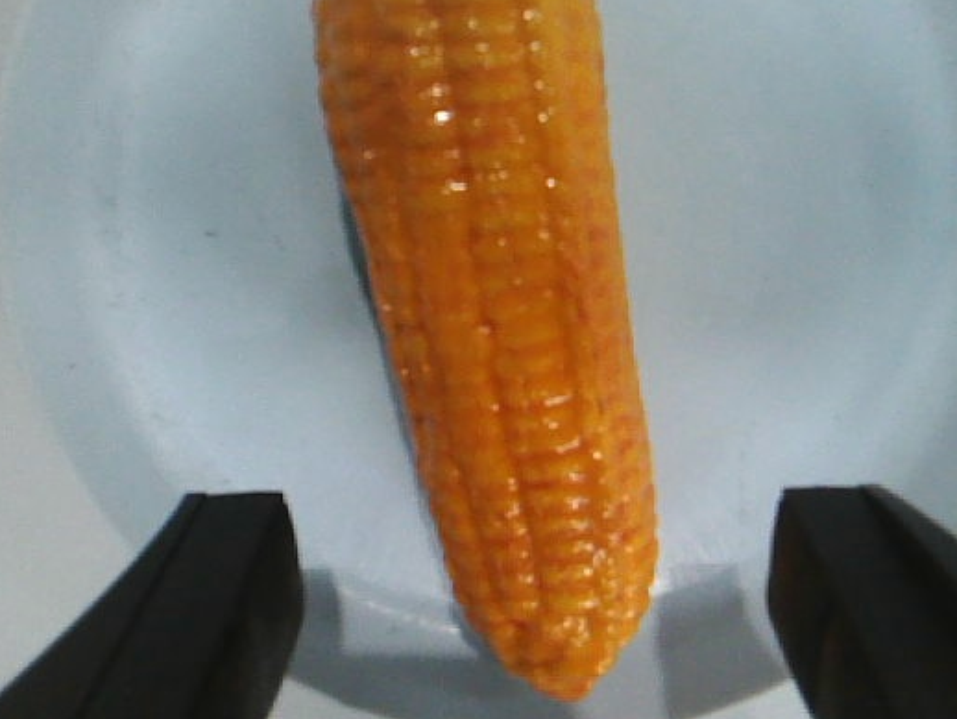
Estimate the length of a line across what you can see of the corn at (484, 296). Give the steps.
Real size: about 3.8 cm
Edge pixels: (377, 309), (623, 280)
Size in the image = sqrt((623 - 377)^2 + (309 - 280)^2) = 248 px
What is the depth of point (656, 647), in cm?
18.2
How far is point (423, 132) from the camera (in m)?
0.12
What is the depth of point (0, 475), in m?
0.18
